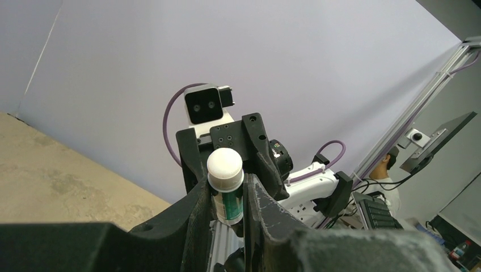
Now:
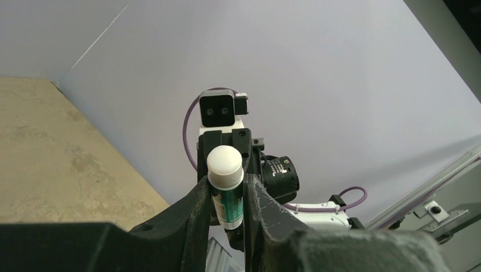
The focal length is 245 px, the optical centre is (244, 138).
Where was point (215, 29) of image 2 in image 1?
[156, 14]
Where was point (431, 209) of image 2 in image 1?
[413, 137]
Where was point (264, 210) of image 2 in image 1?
on the gripper
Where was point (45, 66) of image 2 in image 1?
out of view
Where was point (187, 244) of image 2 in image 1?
on the gripper
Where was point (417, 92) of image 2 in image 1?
[375, 25]
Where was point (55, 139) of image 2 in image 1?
[27, 169]
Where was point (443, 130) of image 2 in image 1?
[409, 57]
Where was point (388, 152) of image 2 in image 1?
[361, 93]
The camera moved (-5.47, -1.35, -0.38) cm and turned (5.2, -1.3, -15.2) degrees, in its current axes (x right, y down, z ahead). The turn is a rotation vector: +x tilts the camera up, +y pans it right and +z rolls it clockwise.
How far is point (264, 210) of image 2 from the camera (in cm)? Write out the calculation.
Same point in image 1: it moves with the camera, so can't triangulate
Estimated depth ≈ 8.9 cm
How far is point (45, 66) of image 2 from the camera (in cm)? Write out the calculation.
Same point in image 1: out of view, so can't triangulate
Estimated depth ≈ 70.2 cm
